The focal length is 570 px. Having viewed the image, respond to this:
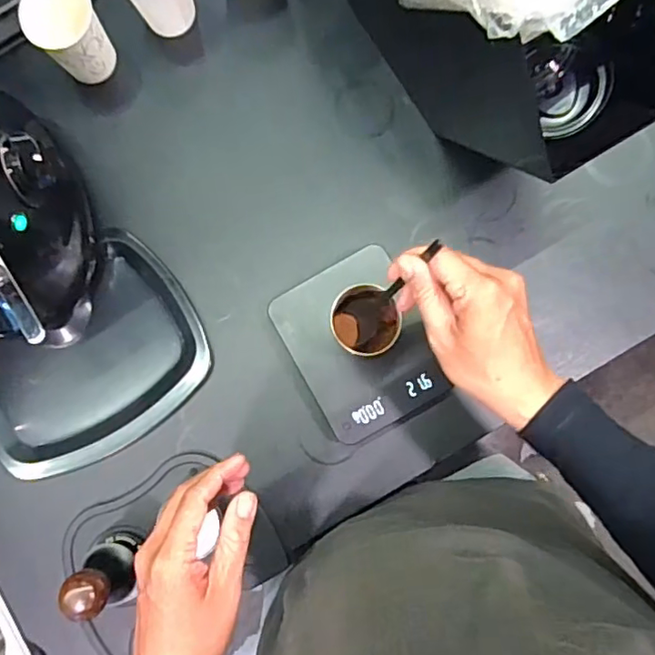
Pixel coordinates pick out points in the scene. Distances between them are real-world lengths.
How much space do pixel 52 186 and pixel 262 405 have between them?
0.28 meters

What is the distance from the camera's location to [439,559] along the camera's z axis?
361 mm

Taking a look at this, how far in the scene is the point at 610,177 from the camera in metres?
0.57

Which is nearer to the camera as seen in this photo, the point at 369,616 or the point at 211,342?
the point at 369,616

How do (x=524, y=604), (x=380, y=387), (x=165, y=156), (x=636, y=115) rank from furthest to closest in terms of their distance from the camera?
(x=165, y=156) → (x=380, y=387) → (x=636, y=115) → (x=524, y=604)

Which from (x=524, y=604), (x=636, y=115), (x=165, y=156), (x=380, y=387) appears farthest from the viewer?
(x=165, y=156)

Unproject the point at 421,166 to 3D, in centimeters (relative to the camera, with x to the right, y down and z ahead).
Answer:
(9.5, -16.2, 57.9)

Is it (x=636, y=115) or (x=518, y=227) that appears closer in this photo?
(x=636, y=115)

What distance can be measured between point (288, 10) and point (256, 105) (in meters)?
0.11

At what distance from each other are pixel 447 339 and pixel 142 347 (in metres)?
0.37

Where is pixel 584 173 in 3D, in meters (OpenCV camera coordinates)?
(0.257, -0.153, 0.575)

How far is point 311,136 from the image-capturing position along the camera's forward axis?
1.941ft

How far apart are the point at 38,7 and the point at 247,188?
0.24 meters

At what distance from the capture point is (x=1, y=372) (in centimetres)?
57.0

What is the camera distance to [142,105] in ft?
1.98

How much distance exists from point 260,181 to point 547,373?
34.6 centimetres

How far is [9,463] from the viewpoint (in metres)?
0.56

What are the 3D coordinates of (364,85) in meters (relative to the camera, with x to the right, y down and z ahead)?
(0.038, -0.250, 0.597)

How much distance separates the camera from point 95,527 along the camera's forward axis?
551 millimetres

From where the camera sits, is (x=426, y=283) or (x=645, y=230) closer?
(x=426, y=283)

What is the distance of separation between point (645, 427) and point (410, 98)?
1.19 m

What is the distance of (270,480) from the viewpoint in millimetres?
558

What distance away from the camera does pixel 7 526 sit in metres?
0.56
